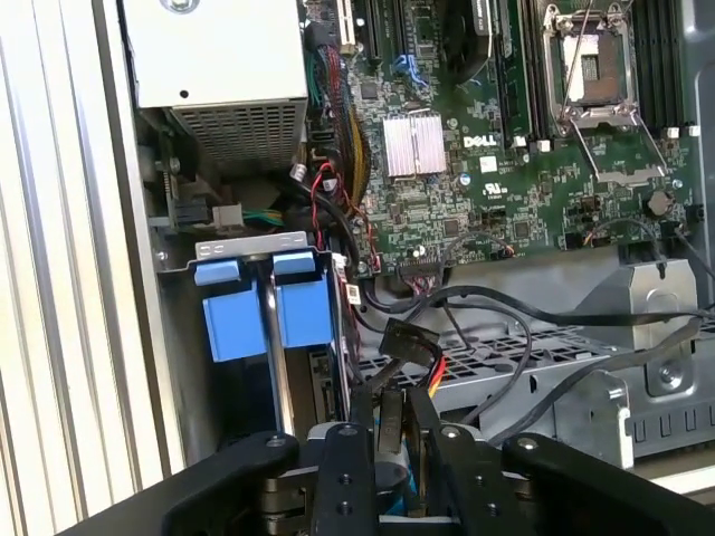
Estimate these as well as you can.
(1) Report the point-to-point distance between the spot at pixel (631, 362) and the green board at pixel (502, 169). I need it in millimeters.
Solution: 169
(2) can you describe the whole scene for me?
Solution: a robot gripper is reaching into an open dell computer case. there's a green circuit board at the upper right, a metal box with a vented side at the upper left, and two blue plastic pieces below that box. black and coloured cables run through the middle, and a ridged silver metal surface is along the left edge.
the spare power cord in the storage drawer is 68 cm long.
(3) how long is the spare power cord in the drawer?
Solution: the spare power cord is 68 cm long.
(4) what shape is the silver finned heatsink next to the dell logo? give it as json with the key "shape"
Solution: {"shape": "square"}
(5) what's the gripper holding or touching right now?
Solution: a black connector with wires
